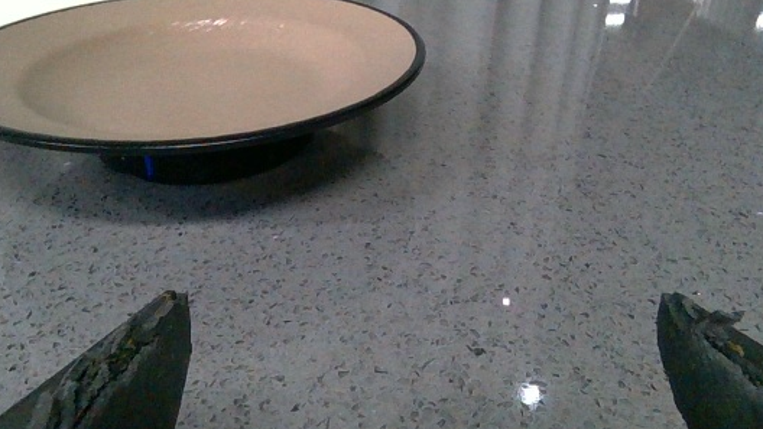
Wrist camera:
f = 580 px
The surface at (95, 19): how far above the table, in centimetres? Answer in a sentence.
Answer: It's 4.4 centimeters up.
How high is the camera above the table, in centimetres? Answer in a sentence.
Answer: It's 14.0 centimeters up.
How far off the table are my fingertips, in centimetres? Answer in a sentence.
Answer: I'd estimate 6.9 centimeters.
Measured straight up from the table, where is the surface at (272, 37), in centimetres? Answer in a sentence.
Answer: Its height is 3.0 centimeters.
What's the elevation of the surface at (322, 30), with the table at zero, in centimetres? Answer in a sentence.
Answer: Its height is 3.8 centimeters.
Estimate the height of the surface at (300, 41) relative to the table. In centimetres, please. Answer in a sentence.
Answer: It's 3.1 centimeters up.
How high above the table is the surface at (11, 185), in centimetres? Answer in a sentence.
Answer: It's 0.0 centimeters up.
